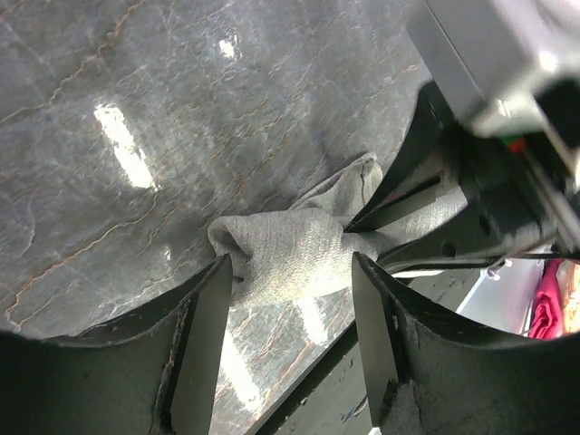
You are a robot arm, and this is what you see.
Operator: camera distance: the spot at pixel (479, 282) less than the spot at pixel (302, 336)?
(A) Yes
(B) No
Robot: B
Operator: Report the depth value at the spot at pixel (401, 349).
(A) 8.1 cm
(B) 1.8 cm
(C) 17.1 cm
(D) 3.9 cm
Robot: A
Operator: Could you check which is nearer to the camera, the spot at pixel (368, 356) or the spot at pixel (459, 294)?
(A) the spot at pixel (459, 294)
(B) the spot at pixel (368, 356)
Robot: B
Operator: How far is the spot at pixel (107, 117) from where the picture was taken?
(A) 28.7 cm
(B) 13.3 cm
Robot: B
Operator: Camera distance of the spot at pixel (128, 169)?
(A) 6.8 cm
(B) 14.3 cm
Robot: B
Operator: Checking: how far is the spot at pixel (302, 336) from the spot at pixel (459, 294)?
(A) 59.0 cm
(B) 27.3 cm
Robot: B
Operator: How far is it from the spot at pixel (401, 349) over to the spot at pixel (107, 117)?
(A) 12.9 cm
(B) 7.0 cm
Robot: A
